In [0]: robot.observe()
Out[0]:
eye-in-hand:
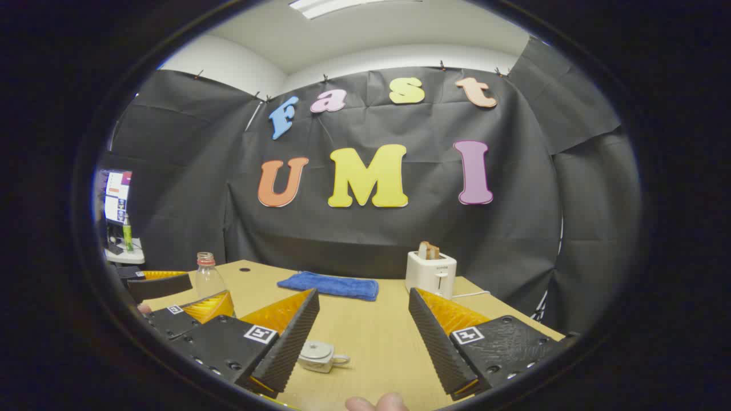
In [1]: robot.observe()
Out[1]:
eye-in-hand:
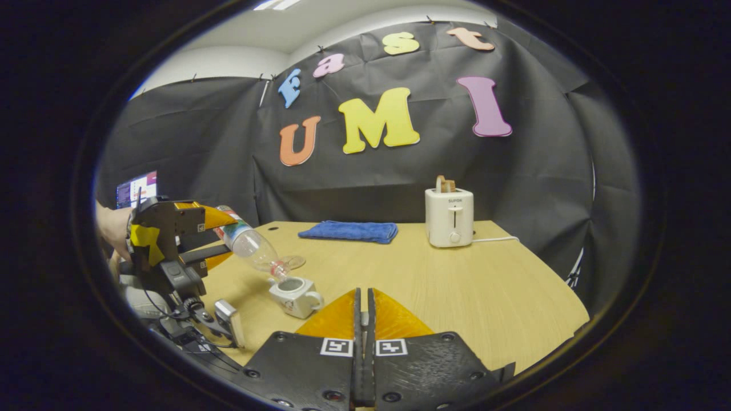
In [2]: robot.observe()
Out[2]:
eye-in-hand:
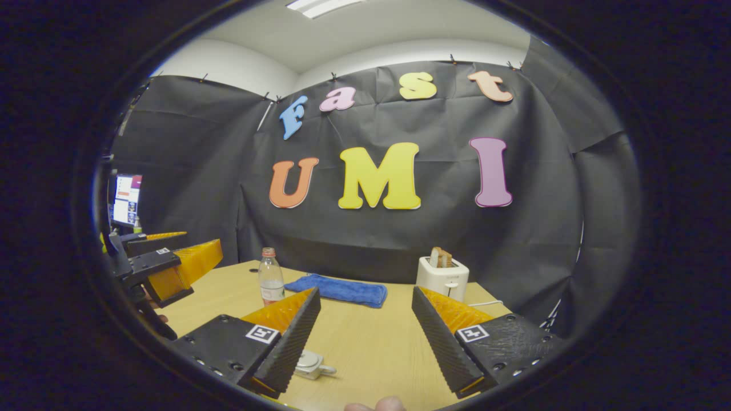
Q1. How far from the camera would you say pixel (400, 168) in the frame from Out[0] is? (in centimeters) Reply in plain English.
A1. It's 73.4 centimetres away.

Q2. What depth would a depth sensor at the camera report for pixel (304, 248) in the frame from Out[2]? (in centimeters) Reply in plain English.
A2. Approximately 79.9 centimetres.

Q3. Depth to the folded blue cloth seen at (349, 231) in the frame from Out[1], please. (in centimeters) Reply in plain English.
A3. That's 63.1 centimetres.

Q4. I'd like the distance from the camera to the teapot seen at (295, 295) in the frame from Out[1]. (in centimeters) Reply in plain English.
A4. It's 21.1 centimetres away.

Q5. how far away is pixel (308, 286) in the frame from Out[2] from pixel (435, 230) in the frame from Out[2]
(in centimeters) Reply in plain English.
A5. My estimate is 51.2 centimetres.

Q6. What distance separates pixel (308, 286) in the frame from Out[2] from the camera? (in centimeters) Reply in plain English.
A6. 57.0 centimetres.

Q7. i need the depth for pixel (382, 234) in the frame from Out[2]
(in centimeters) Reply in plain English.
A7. Around 69.9 centimetres.

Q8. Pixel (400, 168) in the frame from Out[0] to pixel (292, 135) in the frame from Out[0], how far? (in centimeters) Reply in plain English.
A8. About 69.8 centimetres.

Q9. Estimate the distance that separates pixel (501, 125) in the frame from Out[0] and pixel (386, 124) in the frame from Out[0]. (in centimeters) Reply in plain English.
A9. Straight line: 58.2 centimetres.

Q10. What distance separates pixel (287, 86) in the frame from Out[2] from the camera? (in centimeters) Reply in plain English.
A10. That's 126.0 centimetres.

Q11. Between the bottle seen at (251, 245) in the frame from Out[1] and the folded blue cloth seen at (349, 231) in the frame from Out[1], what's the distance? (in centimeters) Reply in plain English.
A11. About 42.4 centimetres apart.

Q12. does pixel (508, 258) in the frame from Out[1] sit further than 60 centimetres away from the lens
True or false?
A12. false

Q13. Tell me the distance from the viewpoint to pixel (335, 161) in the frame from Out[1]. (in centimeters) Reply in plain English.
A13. 81.5 centimetres, roughly.

